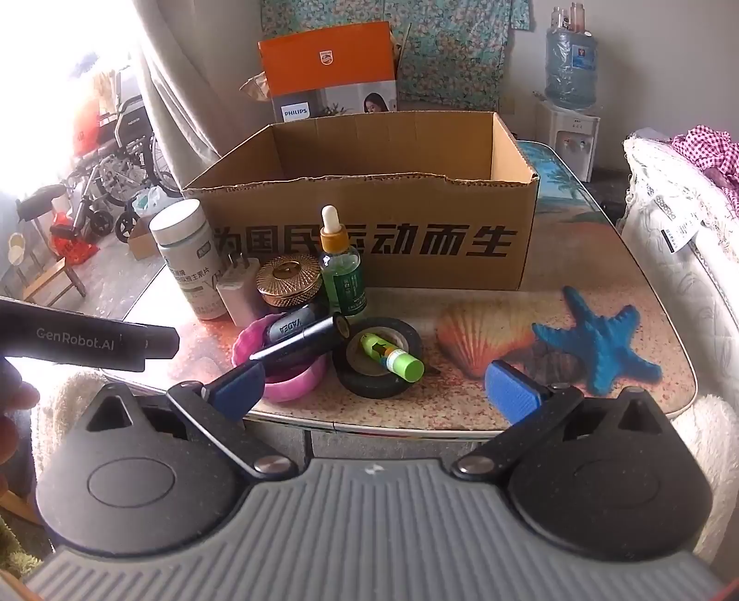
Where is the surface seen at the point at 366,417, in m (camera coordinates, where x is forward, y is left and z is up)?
(0.231, 0.005, -0.095)

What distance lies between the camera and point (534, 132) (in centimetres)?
161.5

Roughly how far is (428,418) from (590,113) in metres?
1.74

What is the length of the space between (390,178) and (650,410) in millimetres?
228

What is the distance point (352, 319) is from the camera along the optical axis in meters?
0.30

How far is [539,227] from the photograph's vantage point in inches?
15.29

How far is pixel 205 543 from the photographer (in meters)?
0.03

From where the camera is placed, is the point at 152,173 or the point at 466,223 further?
the point at 152,173

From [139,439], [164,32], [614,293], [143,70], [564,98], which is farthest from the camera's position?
[564,98]

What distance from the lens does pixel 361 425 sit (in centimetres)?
22.6

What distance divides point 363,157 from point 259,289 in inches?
10.82

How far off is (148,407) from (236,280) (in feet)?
0.75

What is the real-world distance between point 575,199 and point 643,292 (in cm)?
20.6

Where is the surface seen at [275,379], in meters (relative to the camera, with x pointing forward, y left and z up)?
(0.251, 0.075, -0.074)

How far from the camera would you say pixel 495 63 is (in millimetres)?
1433

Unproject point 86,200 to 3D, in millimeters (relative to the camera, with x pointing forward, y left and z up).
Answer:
(1208, 1392, 395)

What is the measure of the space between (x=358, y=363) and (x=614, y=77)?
6.626 feet

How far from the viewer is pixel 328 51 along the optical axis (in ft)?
3.16

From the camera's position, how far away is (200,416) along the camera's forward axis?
0.228ft

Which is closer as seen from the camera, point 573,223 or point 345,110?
point 573,223

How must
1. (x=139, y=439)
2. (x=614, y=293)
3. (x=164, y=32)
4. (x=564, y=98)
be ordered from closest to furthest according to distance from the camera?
(x=139, y=439), (x=614, y=293), (x=164, y=32), (x=564, y=98)

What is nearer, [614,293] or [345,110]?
[614,293]

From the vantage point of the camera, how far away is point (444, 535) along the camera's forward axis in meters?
0.04
